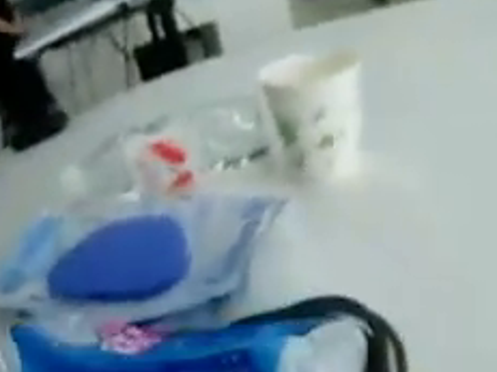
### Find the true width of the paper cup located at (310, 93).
About 59 millimeters.

